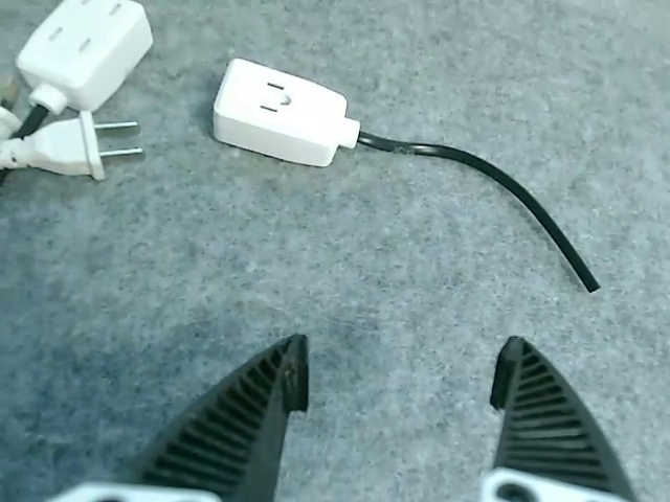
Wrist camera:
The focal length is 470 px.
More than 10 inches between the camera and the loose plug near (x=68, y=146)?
No.

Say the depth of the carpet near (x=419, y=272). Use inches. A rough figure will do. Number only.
7

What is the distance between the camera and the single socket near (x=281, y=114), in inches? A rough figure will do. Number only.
7

